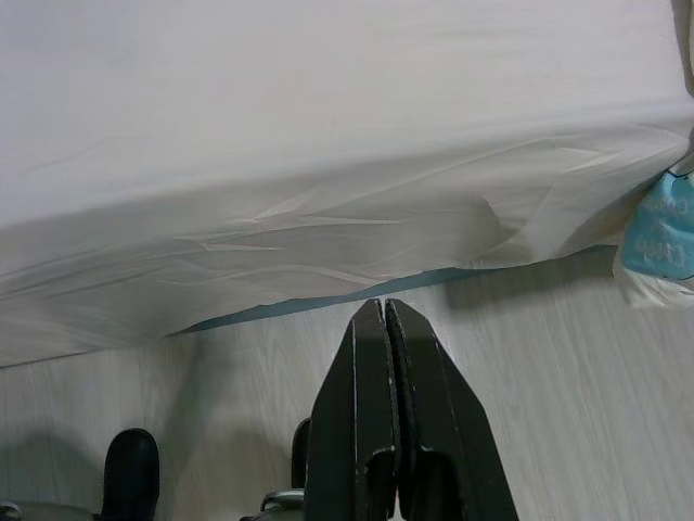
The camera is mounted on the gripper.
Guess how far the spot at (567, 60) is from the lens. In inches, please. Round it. Roughly 12 inches from the viewpoint.
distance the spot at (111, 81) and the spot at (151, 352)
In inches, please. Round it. Just about 19 inches.
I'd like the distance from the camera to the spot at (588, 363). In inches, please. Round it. Depth: 27 inches.
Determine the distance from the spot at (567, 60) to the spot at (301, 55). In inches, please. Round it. About 7 inches apart.
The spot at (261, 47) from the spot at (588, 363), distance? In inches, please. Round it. It comes to 26 inches.
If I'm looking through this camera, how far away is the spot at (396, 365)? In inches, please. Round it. Depth: 3 inches.
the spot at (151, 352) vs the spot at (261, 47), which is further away The farther one is the spot at (151, 352).
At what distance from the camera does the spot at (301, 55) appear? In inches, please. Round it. I'd estimate 11 inches.
